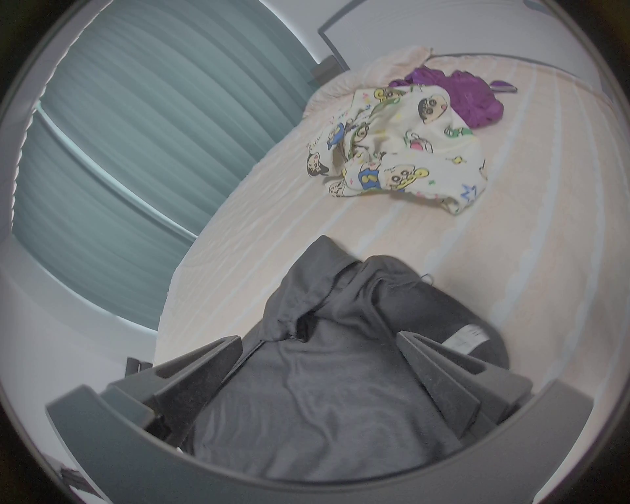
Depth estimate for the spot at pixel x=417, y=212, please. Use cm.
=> 17.8 cm
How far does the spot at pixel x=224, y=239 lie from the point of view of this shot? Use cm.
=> 57.1 cm
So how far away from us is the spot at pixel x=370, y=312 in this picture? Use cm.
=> 14.8 cm
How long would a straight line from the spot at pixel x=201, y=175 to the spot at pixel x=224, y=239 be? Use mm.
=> 950 mm
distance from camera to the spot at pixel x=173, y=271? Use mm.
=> 1399 mm
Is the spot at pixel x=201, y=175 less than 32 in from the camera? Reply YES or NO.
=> NO
